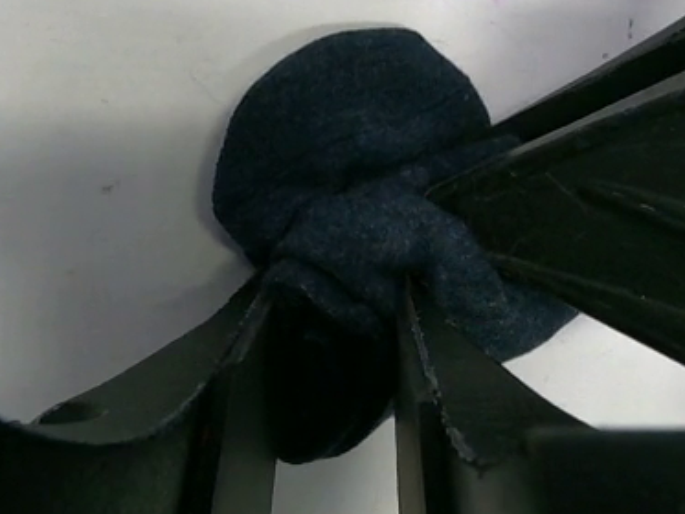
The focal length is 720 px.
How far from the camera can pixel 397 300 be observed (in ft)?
0.435

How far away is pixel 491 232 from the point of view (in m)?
0.144

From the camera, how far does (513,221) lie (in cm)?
14.1

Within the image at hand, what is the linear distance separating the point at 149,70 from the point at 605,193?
0.087m

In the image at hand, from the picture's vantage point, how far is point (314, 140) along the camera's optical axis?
142 millimetres

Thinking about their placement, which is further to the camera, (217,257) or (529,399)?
(217,257)

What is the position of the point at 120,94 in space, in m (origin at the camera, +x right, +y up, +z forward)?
(-0.040, 0.029, 0.129)

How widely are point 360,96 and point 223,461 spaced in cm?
8.7

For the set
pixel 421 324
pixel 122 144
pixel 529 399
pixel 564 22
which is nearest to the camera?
pixel 529 399

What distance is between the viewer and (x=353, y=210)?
13.7cm

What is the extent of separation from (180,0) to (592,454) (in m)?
0.121

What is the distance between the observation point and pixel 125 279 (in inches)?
5.34

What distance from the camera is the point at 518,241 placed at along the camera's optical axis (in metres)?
0.142

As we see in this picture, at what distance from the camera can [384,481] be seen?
0.602 feet

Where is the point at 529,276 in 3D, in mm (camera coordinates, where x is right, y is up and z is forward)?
(38, -4, 144)

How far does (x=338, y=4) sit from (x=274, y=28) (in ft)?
0.056

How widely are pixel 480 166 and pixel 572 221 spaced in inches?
0.85

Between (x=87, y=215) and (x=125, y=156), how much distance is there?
13 millimetres

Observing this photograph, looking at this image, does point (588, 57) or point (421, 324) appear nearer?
point (421, 324)

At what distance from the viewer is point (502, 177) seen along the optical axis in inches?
5.46

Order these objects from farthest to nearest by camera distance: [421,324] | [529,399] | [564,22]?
[564,22], [421,324], [529,399]

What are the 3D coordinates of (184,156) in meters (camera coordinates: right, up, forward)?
(-0.030, 0.019, 0.138)

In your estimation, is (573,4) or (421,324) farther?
(573,4)
